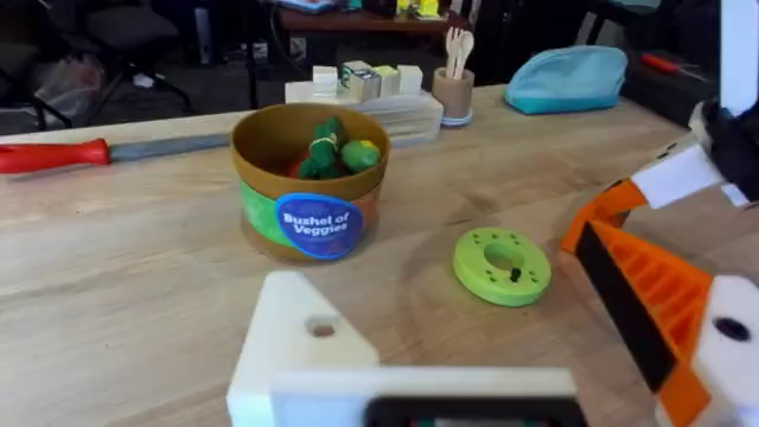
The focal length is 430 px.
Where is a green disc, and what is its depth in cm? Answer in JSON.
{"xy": [502, 267], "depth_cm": 40.9}
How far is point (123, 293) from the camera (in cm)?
34.5
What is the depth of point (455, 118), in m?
0.631
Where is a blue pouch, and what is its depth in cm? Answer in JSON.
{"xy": [567, 81], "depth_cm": 70.5}
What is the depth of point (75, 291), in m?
0.342
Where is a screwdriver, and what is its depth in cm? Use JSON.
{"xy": [25, 158], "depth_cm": 43.2}
